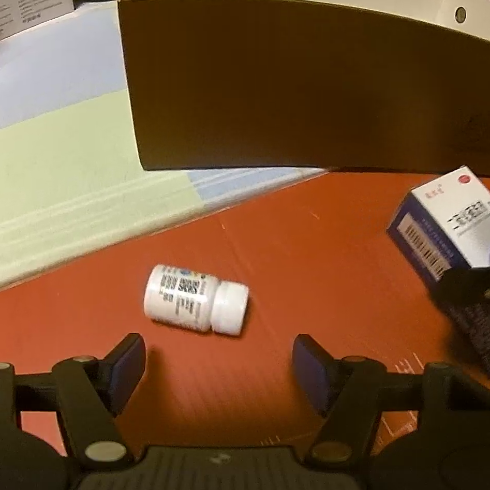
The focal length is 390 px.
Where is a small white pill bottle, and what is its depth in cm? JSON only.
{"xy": [185, 298], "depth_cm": 17.6}
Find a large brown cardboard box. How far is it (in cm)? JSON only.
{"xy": [288, 44], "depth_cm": 16.9}
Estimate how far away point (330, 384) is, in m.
0.102
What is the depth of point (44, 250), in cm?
21.2
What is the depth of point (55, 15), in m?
0.364
